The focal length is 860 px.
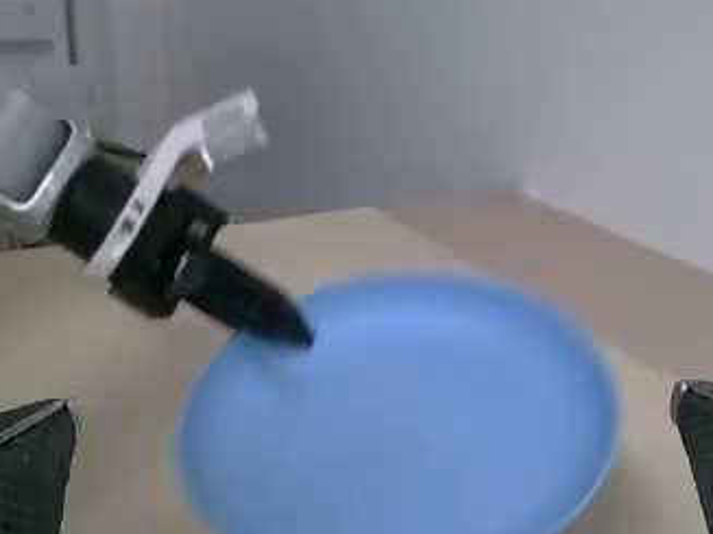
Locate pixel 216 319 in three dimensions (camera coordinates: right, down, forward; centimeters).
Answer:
(-7.0, 2.7, 43.0)

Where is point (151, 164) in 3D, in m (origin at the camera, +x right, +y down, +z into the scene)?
(-0.096, -0.047, 0.406)

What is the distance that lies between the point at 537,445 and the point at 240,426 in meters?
0.141

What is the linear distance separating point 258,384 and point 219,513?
90 millimetres

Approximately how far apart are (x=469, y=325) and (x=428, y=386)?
0.147 feet

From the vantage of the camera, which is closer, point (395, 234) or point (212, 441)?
point (212, 441)

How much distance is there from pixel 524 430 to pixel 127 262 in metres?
0.199

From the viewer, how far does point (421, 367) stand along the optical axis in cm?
44.2

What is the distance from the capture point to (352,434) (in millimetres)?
410

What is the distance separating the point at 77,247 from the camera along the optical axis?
0.398 meters

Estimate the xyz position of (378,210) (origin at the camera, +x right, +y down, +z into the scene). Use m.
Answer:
(0.021, -0.057, 0.906)

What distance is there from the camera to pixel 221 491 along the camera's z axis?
0.373m

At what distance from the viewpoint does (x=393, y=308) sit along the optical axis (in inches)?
18.55

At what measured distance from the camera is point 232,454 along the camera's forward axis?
15.66 inches

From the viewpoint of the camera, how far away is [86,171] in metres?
0.400

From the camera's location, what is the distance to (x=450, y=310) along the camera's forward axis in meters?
0.464

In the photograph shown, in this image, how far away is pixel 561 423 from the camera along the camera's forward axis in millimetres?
393

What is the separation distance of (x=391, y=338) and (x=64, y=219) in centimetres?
17.7

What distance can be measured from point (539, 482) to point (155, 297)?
19.7 cm
